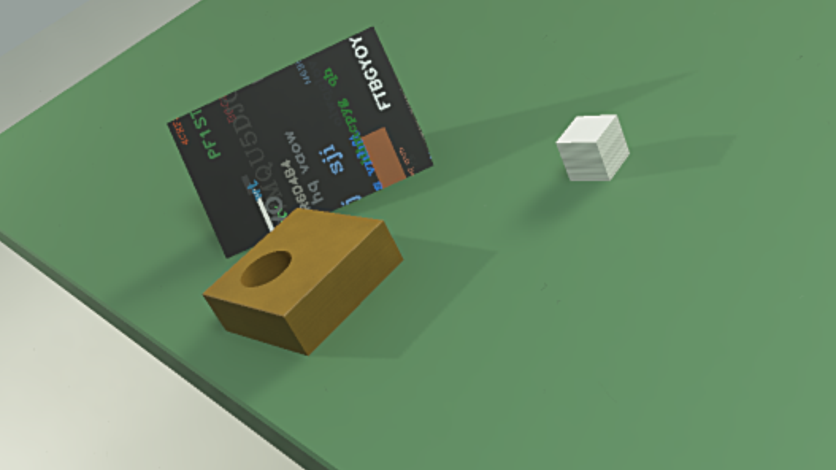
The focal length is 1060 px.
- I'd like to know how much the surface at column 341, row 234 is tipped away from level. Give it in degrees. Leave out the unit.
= 0
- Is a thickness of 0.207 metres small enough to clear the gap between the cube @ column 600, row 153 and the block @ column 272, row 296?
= No.
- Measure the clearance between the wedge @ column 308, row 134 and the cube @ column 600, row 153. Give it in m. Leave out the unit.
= 0.114
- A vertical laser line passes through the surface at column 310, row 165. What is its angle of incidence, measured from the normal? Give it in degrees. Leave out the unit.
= 59
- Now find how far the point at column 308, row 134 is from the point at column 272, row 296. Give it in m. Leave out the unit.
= 0.158
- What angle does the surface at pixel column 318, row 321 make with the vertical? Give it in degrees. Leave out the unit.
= 0
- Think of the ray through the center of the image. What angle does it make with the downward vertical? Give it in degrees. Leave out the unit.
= 61
